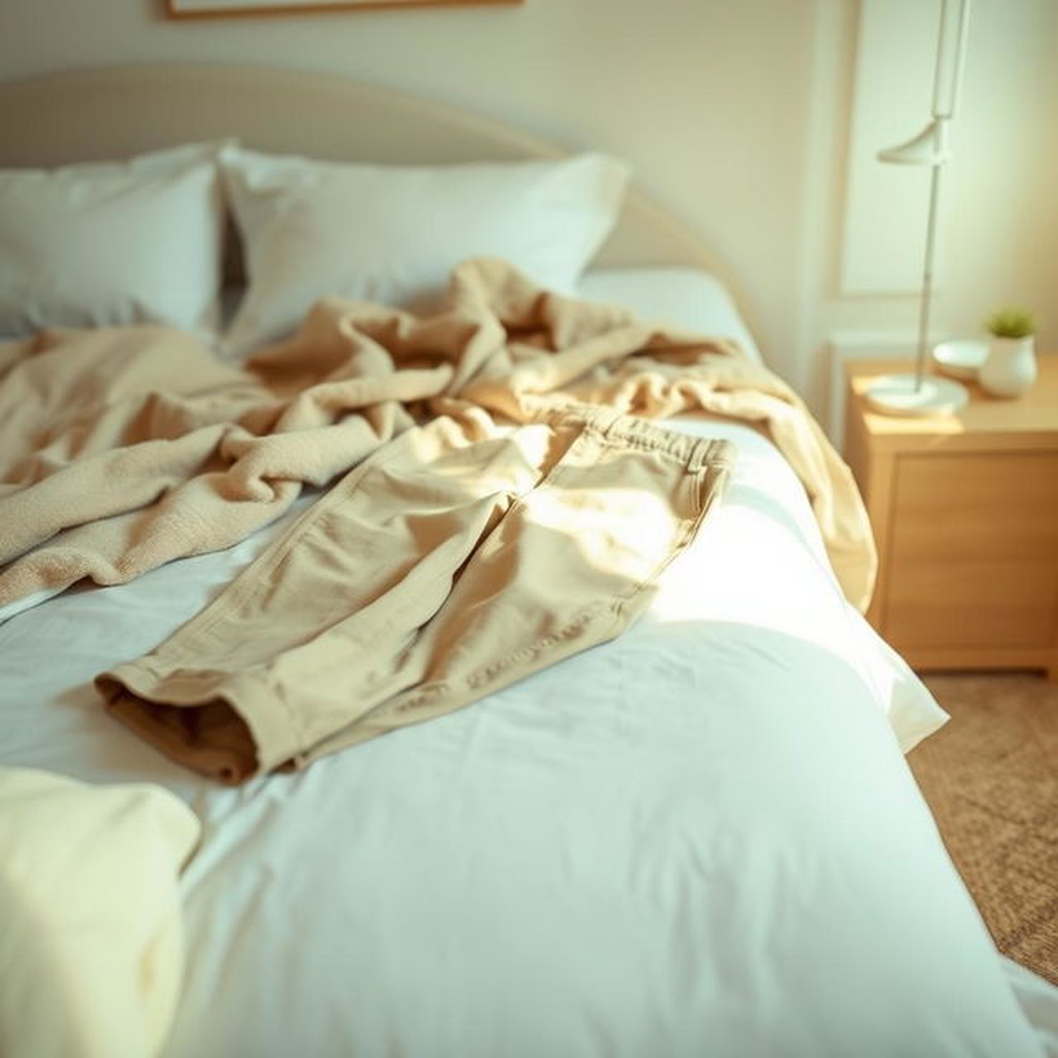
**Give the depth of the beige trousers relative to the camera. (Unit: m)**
Somewhere near 2.11 m.

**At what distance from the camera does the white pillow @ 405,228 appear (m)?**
Close to 2.88 m.

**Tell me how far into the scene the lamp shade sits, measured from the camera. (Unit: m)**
Somewhere near 2.71 m.

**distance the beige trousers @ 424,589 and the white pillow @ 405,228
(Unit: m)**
0.95 m or so.

